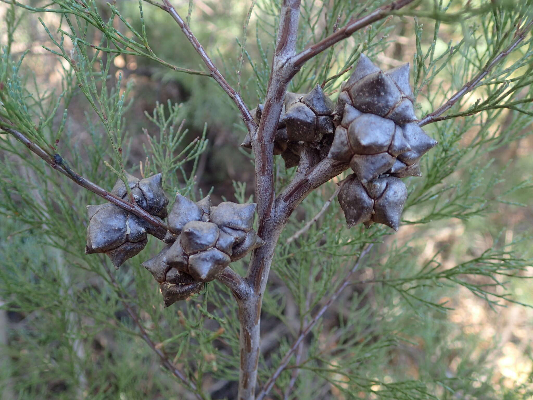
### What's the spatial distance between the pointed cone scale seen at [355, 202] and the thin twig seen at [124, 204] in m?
I get 0.075 m.

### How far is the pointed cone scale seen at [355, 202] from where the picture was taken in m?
Close to 0.155 m.

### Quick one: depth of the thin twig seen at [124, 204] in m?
It's 0.163 m away.

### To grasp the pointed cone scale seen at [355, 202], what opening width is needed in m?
About 0.010 m across.

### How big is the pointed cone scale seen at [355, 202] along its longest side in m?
It comes to about 0.015 m.

